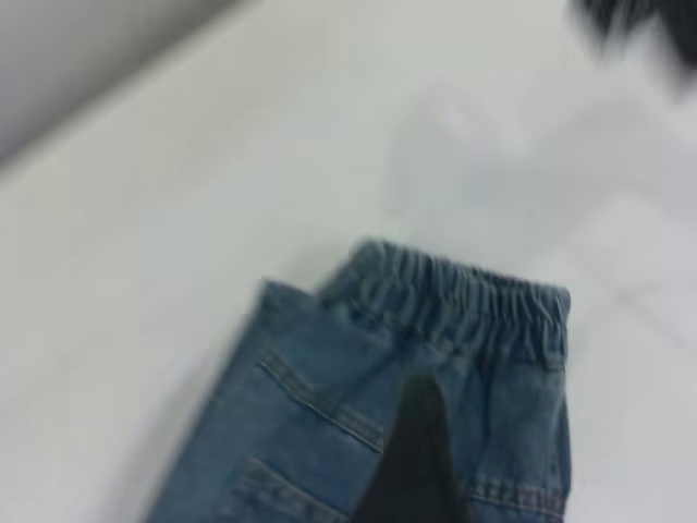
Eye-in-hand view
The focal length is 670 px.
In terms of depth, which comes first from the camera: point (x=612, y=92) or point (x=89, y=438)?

Going with point (x=89, y=438).

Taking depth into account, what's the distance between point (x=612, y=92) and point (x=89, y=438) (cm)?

It's about 42.3 centimetres.

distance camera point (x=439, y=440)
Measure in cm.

Maybe 10.1 centimetres.

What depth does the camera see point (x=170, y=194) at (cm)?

I'd estimate 41.4 centimetres.

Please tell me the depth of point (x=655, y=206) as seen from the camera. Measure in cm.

45.9 centimetres or so.

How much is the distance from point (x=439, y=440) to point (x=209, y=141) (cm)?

About 36.7 centimetres.

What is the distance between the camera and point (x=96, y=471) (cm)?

33.8 centimetres from the camera.

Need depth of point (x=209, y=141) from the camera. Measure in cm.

I'd estimate 43.5 centimetres.

